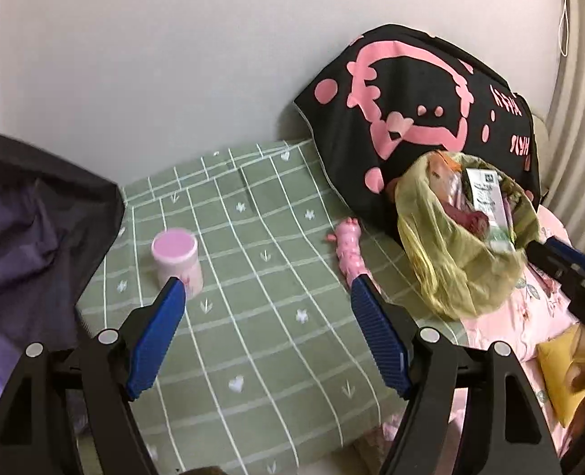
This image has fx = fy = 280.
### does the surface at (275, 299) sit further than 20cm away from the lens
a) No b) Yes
b

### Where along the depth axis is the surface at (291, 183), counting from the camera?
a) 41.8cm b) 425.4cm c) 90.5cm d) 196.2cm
a

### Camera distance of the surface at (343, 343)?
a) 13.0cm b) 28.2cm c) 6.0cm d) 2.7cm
b

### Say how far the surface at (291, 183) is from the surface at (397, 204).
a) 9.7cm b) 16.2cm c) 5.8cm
b

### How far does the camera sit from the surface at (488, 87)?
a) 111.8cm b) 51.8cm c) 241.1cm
b

